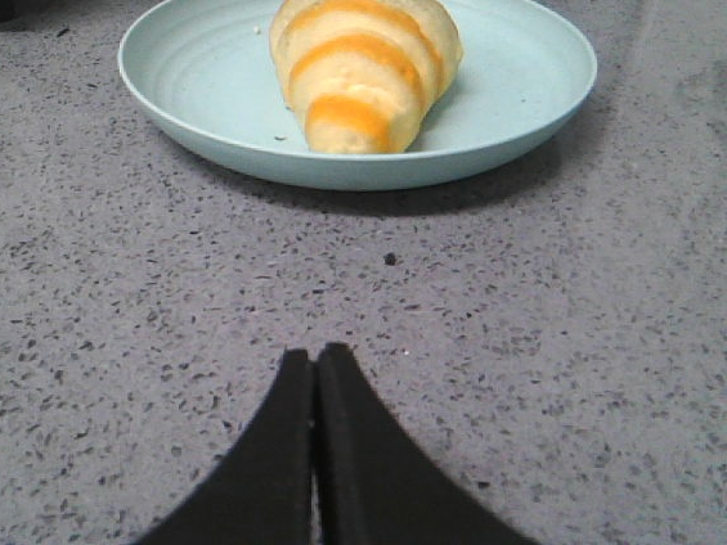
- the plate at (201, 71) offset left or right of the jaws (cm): left: 5
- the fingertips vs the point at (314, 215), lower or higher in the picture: lower
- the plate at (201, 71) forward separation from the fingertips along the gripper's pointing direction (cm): 21
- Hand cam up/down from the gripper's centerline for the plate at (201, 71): up
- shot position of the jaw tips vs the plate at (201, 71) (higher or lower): lower
